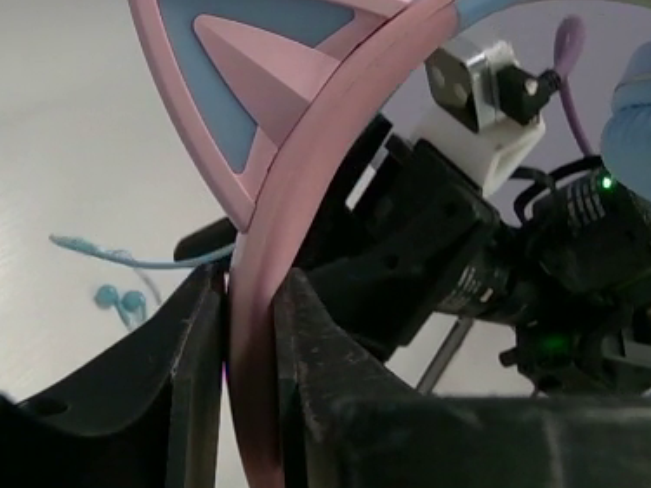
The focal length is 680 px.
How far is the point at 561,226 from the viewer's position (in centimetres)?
34.0

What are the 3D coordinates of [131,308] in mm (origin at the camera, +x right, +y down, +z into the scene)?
(-161, 53, 556)

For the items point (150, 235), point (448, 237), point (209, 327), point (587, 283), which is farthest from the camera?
point (150, 235)

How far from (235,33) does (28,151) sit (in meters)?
0.496

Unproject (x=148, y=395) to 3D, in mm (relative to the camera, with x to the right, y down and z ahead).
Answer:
(-20, 17, 78)

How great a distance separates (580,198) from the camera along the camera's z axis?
13.20 inches

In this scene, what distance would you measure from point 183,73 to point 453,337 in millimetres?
729

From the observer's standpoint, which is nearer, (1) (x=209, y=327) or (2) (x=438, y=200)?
(1) (x=209, y=327)

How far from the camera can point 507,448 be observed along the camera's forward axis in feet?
0.110

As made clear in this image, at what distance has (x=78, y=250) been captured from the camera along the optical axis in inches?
21.46

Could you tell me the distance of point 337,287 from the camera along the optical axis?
0.294m

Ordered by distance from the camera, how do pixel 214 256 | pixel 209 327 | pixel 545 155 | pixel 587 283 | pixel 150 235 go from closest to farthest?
pixel 209 327 → pixel 214 256 → pixel 587 283 → pixel 150 235 → pixel 545 155

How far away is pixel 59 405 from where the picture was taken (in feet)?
0.240

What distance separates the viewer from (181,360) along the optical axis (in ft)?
0.299

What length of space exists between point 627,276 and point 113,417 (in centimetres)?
32.6

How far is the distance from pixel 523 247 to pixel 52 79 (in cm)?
45.9

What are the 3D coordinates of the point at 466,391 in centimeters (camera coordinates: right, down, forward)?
(15.8, 16.6, 79.3)

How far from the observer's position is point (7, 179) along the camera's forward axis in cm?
53.4

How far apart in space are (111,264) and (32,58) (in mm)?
213

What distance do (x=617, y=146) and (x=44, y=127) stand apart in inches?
20.91

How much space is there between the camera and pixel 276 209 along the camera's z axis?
0.409 feet

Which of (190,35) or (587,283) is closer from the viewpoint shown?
(190,35)

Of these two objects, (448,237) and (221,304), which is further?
(448,237)
